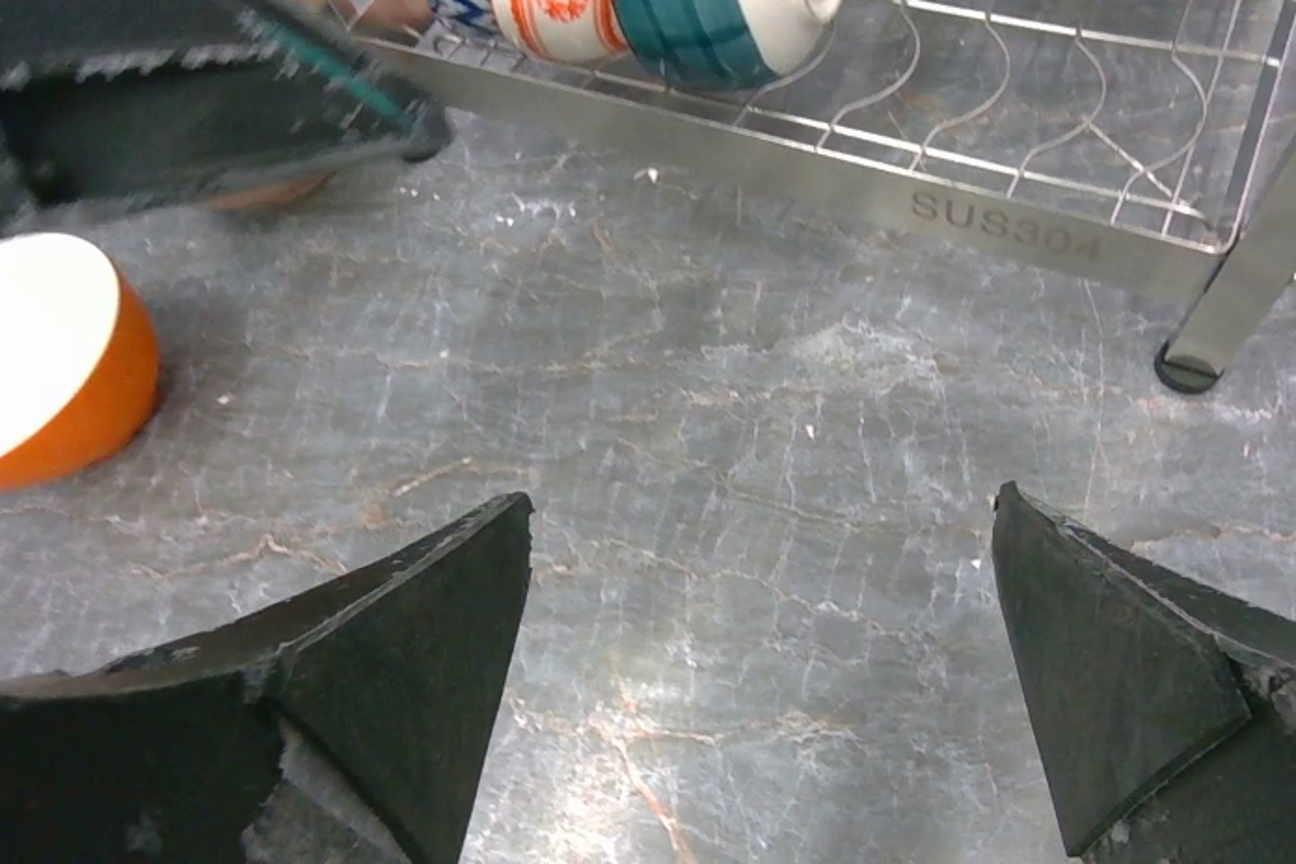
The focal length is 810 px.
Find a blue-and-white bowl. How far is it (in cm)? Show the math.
Location: (721, 27)
Endpoints: (622, 29), (823, 29)
Span in pixels = 823 - 622 = 201 px
True span: about 7.8 cm
Distance = focal length * true span / span in pixels = 810 * 7.8 / 201 = 31.4 cm
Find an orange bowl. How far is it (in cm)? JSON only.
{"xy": [67, 328], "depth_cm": 34.1}
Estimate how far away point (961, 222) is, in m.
0.274
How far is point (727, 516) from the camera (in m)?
0.304
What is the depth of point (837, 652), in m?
0.276
